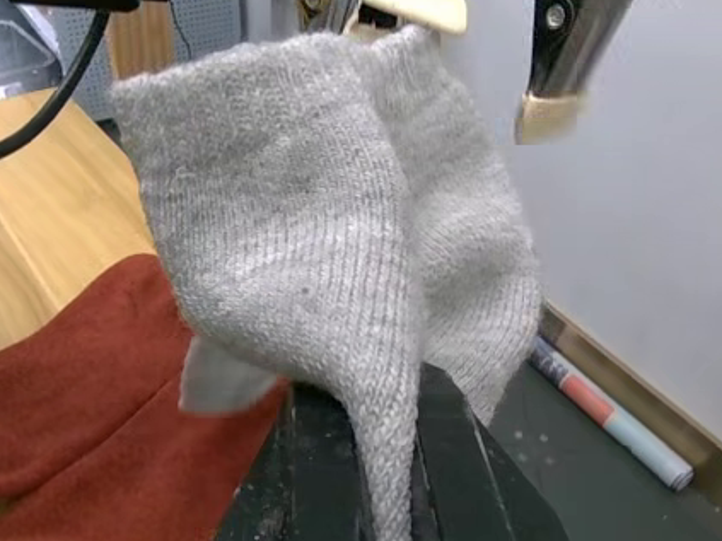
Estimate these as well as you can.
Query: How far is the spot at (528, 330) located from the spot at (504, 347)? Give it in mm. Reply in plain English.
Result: Roughly 7 mm.
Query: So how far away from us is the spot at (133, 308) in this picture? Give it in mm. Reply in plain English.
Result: The camera is 334 mm from the spot at (133, 308).
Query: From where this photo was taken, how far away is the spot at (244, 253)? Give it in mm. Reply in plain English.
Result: 91 mm, roughly.
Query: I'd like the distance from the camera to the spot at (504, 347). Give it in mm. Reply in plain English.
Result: The spot at (504, 347) sits about 113 mm away.
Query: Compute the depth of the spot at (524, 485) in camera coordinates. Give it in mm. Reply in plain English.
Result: About 67 mm.
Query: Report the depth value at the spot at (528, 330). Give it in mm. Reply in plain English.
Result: That's 117 mm.
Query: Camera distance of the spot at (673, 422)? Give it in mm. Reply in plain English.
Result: It's 1043 mm away.
